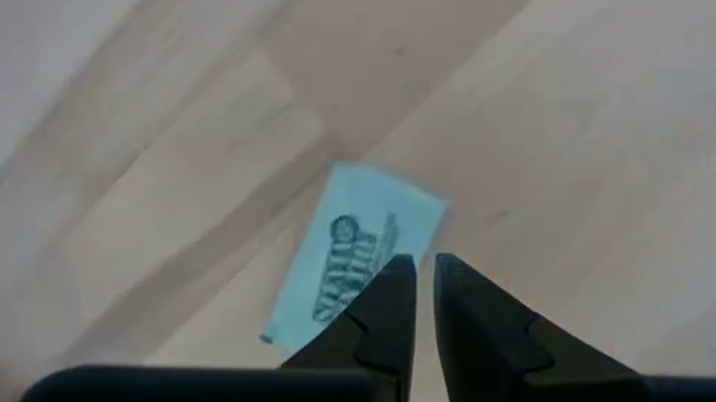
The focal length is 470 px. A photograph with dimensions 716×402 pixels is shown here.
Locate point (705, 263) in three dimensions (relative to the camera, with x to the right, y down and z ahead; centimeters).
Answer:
(9.4, 1.7, 12.3)

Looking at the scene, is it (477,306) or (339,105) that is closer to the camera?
(477,306)

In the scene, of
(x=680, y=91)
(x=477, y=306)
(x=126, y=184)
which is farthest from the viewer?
(x=126, y=184)

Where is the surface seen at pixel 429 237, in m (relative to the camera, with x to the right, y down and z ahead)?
(0.020, 0.010, 0.128)

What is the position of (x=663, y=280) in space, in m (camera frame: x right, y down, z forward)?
(0.084, 0.022, 0.125)

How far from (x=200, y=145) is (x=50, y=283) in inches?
2.60

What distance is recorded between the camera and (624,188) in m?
0.12

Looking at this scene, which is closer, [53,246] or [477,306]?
[477,306]

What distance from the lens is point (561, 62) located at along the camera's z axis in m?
0.12

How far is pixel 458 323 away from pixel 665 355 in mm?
86

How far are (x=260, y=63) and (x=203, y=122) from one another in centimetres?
2.4

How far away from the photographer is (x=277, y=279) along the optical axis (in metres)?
0.14

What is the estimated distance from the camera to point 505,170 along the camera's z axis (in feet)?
0.41

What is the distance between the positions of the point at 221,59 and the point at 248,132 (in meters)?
0.02

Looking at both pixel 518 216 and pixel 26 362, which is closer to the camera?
pixel 518 216

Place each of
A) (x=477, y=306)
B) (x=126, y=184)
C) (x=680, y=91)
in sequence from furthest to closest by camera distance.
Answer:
1. (x=126, y=184)
2. (x=680, y=91)
3. (x=477, y=306)

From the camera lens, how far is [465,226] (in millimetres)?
129

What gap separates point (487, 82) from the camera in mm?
125

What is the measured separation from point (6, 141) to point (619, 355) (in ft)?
0.63

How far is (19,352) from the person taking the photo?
14.9 centimetres

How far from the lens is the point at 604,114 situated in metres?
0.12

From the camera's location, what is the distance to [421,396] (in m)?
0.14
